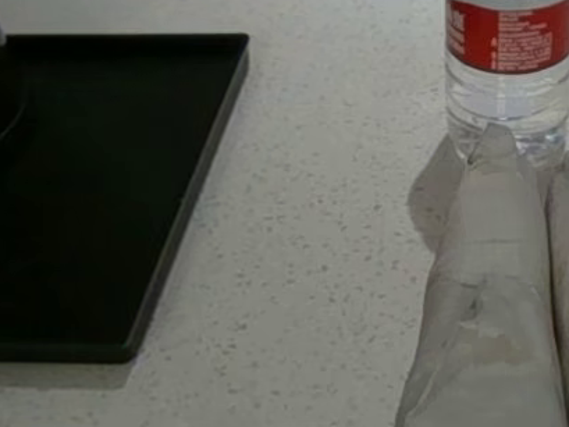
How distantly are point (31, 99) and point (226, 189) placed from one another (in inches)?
5.91

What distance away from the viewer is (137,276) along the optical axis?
0.434 meters

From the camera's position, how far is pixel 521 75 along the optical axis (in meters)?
0.415

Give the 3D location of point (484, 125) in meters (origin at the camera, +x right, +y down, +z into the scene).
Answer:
(0.100, -0.043, 0.438)

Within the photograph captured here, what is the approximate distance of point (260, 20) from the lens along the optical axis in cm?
60.4

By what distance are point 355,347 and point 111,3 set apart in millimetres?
354

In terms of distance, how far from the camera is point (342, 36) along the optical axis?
577 millimetres

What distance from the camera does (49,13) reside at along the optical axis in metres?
0.645

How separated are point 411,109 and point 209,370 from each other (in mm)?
201

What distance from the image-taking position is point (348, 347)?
0.386m

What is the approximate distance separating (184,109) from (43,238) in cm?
11.3

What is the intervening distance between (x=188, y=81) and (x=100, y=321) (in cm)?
18.5

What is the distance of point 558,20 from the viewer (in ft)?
1.314

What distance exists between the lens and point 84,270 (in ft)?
1.451

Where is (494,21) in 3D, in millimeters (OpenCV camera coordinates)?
(96, -87, 401)

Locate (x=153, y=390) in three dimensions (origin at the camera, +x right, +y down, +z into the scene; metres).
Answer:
(-0.051, 0.074, 0.387)

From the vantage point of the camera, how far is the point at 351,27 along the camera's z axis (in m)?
0.585
